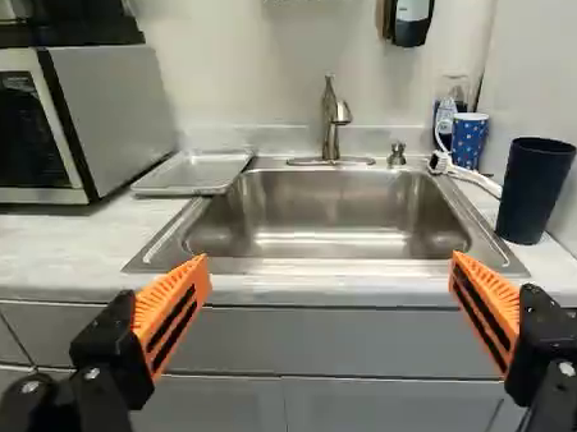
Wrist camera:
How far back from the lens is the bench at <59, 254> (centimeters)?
Around 51.9 centimeters.
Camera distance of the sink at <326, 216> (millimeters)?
It's about 902 millimeters away.
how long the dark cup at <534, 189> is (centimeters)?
Maybe 18.5 centimeters.
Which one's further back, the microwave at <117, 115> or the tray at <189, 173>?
That's the tray.
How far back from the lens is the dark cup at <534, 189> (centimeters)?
It's roughly 48.5 centimeters from the lens.
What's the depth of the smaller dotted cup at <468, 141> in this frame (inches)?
The smaller dotted cup at <468, 141> sits about 31.0 inches away.
